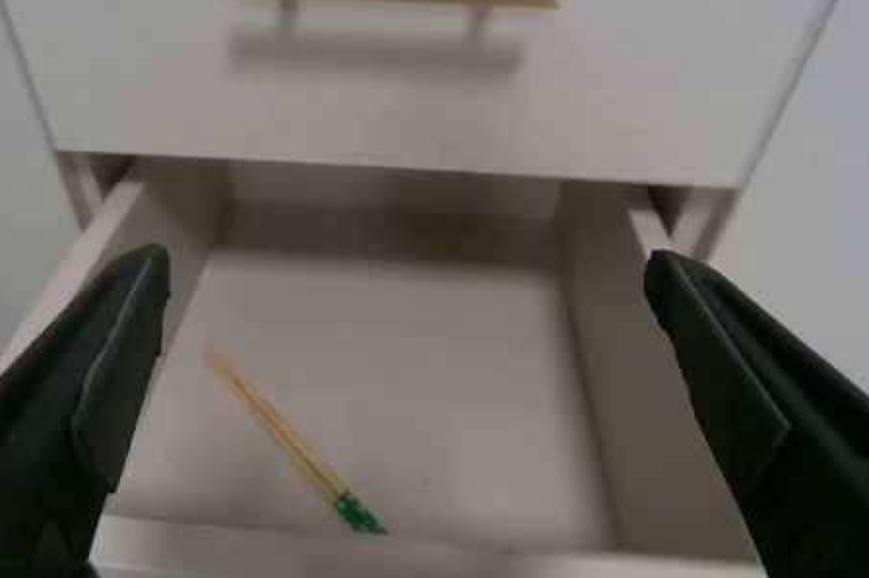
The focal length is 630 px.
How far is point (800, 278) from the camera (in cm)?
38.3
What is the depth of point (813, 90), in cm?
30.4
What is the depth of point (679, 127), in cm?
32.2
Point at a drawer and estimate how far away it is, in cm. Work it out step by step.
Location: (615, 88)
Edges: (26, 60), (798, 60)
Apparent size = 798 − 26 = 772 px
Physical size ≈ 38.1 cm
Depth = focal length × physical size ÷ apparent size = 630 × 38.1 ÷ 772 = 31.1 cm
